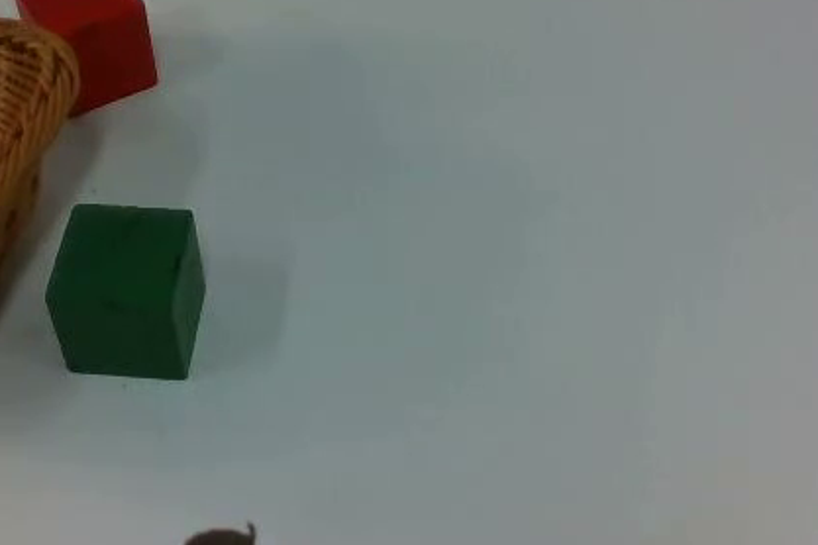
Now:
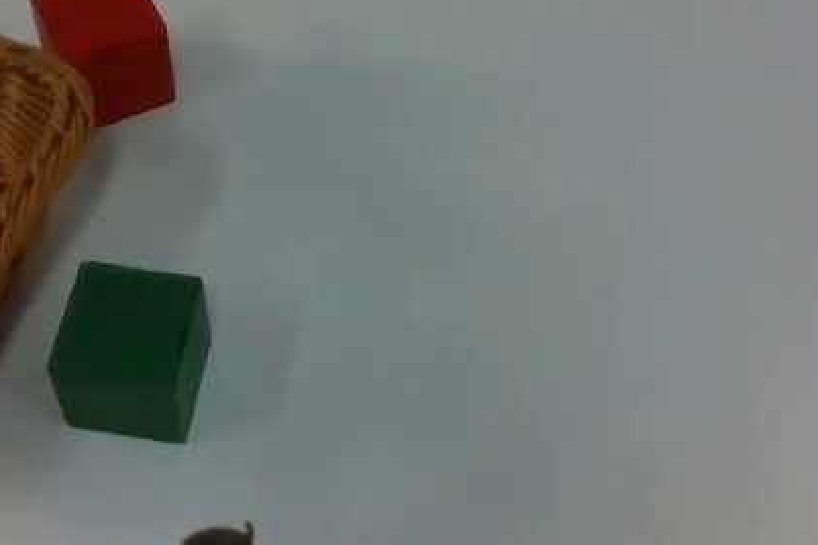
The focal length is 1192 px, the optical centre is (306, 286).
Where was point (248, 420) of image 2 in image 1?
[246, 354]
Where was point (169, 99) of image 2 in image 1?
[152, 82]
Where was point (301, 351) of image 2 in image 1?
[294, 291]
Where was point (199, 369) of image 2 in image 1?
[194, 307]
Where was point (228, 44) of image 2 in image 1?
[206, 33]
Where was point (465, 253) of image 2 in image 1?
[448, 194]
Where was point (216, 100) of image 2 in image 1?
[198, 81]
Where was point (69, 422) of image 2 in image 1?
[70, 366]
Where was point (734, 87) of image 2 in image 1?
[693, 35]
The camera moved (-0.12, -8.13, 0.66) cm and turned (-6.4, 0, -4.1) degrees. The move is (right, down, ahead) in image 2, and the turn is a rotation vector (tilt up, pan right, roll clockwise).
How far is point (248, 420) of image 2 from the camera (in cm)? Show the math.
In image 1: (246, 354)
Lens distortion: small
Corrected for the turn = (246, 354) rotated by (6.4, 0, 4.1) degrees = (246, 216)
Parallax in y = 216 - 420 = -204 px
Pixels from centre = 216 - 286 = -70 px
Depth = (focal length * move down - pixels from centre * move ahead) / parallax = (1192 * (-8.13) - (-70) * 0.66) / (-204) = (-9690.96 - (-46.2)) / (-204) = -9644.76 / (-204) = 47.3 cm
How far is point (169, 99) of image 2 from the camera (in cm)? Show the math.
In image 1: (152, 82)
Lens distortion: small
Corrected for the turn = (152, 82) rotated by (6.4, 0, 4.1) degrees = (168, -69)
Parallax in y = -69 - 99 = -168 px
Pixels from centre = -69 - 286 = -355 px
Depth = (focal length * move down - pixels from centre * move ahead) / parallax = (1192 * (-8.13) - (-355) * 0.66) / (-168) = (-9690.96 - (-234.3)) / (-168) = -9456.66 / (-168) = 56.3 cm
